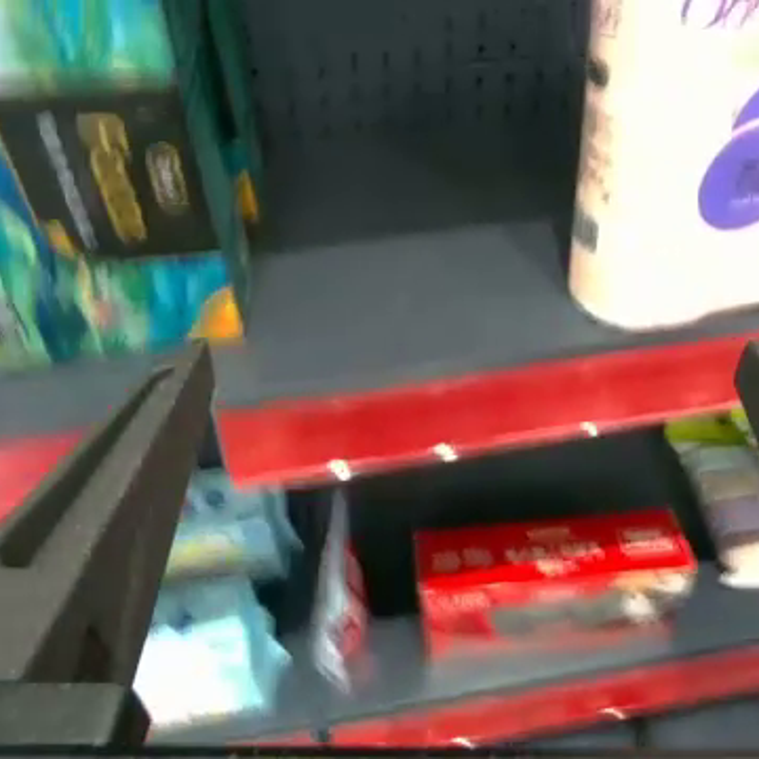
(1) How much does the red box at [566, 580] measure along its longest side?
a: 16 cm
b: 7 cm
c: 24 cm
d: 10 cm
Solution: c
